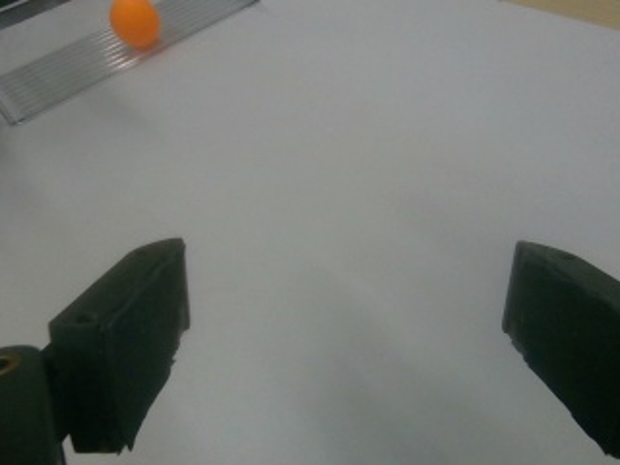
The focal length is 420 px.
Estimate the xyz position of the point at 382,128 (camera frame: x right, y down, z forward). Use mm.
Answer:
(47, -67, 272)

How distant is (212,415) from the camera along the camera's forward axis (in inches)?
6.78

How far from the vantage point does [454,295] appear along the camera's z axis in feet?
0.635

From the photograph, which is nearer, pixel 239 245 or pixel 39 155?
pixel 239 245

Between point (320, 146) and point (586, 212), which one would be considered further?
point (320, 146)

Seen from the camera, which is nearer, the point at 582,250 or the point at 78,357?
the point at 78,357

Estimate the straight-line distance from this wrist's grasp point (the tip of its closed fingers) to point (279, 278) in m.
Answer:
0.102

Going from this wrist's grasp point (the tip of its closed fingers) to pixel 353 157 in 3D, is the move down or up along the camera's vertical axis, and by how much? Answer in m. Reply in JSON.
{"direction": "up", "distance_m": 0.052}

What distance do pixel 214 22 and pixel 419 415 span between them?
373mm

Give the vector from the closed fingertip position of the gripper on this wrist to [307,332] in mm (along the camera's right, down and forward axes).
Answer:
(-9, 39, 78)

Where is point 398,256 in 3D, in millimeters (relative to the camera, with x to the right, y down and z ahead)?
(44, 12, 210)

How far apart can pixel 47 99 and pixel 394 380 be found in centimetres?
34.3

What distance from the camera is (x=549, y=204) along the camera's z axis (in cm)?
21.9

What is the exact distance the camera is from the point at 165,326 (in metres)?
0.067

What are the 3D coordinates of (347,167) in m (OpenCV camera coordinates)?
(0.023, -0.039, 0.253)

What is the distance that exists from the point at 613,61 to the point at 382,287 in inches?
9.52

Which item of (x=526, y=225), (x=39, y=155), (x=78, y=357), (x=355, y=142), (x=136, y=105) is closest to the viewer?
(x=78, y=357)

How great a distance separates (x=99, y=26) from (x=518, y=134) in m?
0.393

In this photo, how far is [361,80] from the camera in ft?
1.012

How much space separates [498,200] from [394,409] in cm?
12.5

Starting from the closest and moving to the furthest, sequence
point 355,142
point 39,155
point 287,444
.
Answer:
1. point 287,444
2. point 355,142
3. point 39,155

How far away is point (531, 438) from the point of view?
0.506 feet

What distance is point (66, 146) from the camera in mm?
300

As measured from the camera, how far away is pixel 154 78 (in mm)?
343

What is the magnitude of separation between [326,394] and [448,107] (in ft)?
0.658

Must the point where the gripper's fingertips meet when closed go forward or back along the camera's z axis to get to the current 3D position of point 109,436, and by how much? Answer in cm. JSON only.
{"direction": "back", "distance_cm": 5.8}

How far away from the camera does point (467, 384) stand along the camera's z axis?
0.554 feet
